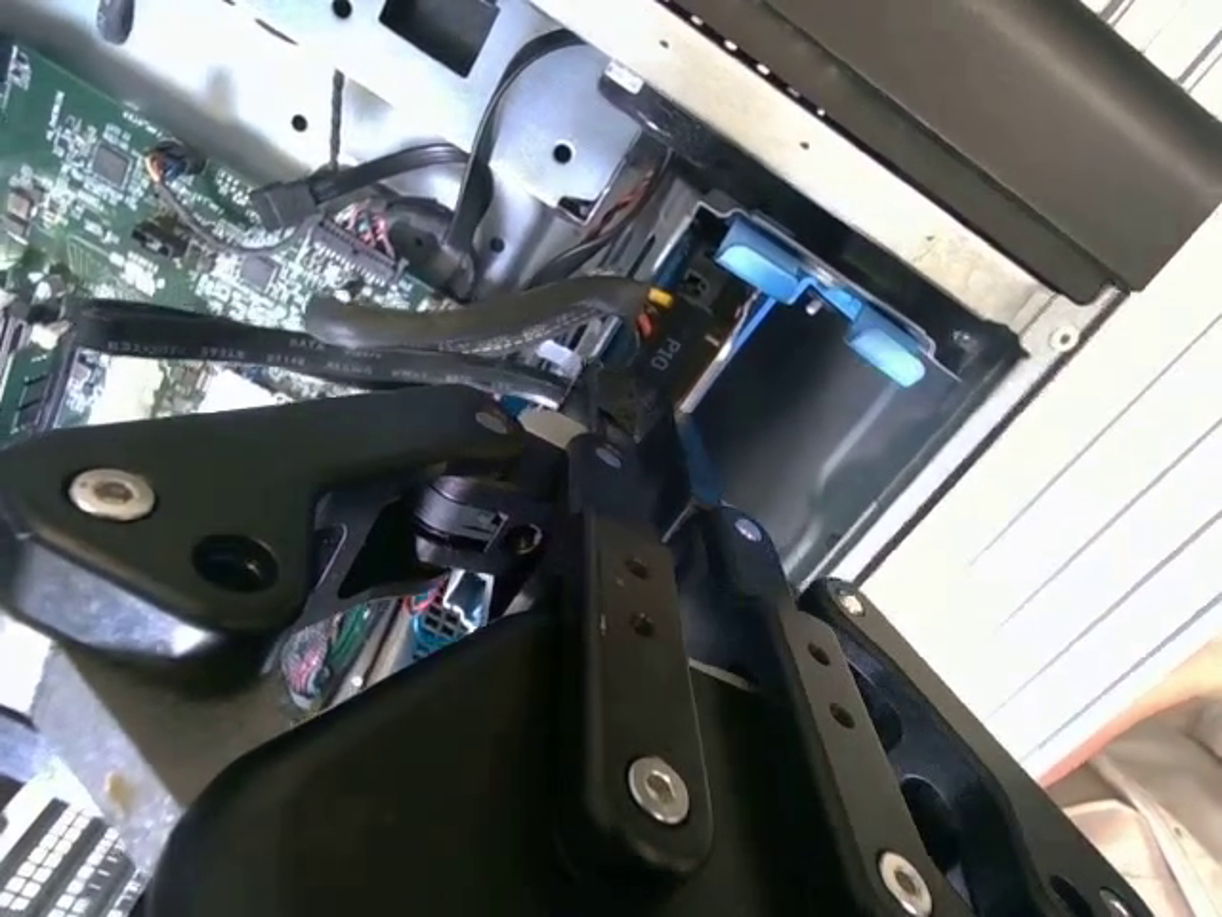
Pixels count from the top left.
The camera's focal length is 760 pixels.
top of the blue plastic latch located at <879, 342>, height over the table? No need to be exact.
about 158mm
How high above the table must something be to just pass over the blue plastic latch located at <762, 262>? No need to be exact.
about 155mm
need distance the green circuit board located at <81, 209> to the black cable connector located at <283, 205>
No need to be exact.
about 89mm
